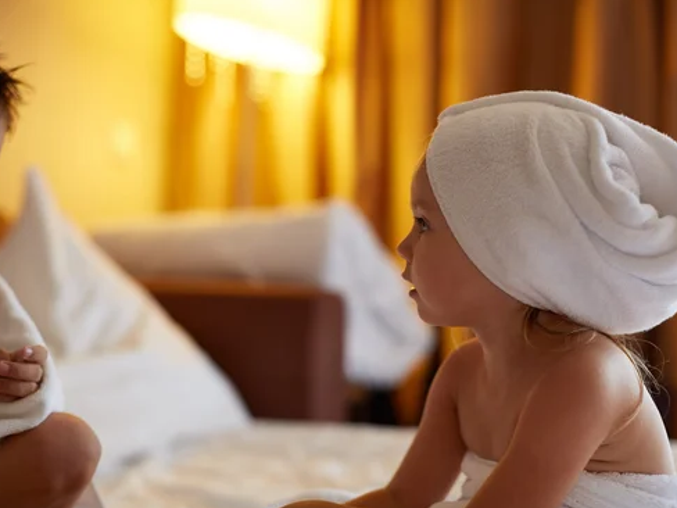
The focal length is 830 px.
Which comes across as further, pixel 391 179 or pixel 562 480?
pixel 391 179

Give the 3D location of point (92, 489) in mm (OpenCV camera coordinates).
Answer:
(-250, 238, 843)

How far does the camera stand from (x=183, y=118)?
2691mm

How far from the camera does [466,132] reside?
2.37 ft

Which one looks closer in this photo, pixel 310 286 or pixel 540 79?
pixel 310 286

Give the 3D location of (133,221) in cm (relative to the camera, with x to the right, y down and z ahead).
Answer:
(-53, -8, 214)

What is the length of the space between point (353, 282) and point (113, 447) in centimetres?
83

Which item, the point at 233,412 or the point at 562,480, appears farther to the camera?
the point at 233,412

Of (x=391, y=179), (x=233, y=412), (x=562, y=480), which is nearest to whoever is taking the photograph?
(x=562, y=480)

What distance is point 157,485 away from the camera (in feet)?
3.93

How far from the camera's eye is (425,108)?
2419mm

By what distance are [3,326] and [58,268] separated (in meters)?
0.67

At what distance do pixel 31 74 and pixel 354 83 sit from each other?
5.62 feet

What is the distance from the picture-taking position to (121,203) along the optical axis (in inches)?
94.9

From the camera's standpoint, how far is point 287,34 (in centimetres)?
233

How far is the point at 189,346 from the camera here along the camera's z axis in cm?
165

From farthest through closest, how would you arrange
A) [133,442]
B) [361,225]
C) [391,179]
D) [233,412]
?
[391,179] → [361,225] → [233,412] → [133,442]

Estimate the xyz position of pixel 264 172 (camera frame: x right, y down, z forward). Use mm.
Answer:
(-245, -268, 2744)

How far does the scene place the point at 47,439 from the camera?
0.68 metres

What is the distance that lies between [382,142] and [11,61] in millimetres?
1825

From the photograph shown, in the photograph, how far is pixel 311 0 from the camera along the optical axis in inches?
93.0

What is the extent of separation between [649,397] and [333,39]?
2068mm

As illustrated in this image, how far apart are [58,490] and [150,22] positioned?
66.8 inches
